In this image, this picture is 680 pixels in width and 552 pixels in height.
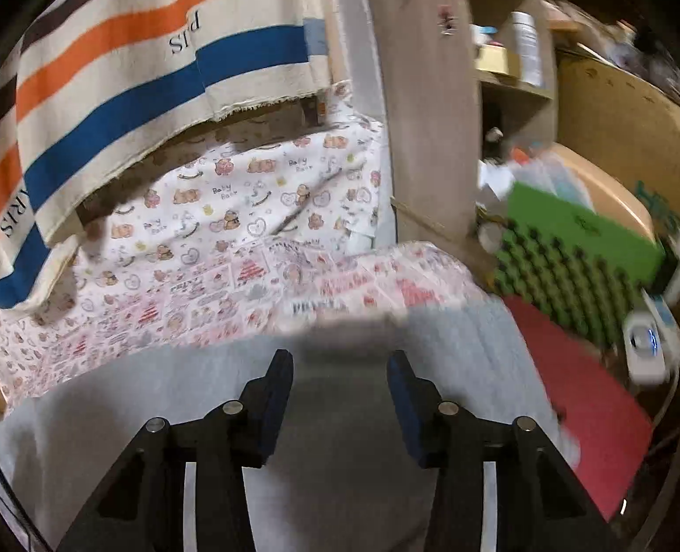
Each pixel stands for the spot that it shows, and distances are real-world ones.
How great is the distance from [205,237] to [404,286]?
32.6 cm

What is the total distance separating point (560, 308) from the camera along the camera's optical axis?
0.709 ft

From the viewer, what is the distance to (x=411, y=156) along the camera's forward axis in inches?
16.28

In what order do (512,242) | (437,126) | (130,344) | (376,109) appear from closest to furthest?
(512,242) < (130,344) < (437,126) < (376,109)

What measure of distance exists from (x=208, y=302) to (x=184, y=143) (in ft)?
1.050

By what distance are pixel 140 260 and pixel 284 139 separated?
0.317 meters

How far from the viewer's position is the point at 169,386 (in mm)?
175

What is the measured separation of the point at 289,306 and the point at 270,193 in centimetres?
21.9

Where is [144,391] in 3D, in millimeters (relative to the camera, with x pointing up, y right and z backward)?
(-97, -168, -170)

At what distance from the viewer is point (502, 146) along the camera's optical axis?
1.314ft

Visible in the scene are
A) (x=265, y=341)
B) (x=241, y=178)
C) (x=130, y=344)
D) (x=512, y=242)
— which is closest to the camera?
(x=265, y=341)

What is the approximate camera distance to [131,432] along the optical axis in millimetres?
142

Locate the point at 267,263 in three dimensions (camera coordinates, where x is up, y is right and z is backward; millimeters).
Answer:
(19, -103, -375)

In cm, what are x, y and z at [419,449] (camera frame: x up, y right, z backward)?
(-4.5, 2.1, -5.8)

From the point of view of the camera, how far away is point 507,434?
2.25 inches

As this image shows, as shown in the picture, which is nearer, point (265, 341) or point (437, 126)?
point (265, 341)

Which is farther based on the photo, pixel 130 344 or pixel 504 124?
pixel 504 124

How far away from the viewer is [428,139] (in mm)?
358

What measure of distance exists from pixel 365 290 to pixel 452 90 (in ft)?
0.943

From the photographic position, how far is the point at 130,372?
0.609 feet

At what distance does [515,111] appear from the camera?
36.9 centimetres

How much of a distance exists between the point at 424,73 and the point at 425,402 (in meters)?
0.404

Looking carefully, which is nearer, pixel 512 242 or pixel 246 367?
pixel 246 367
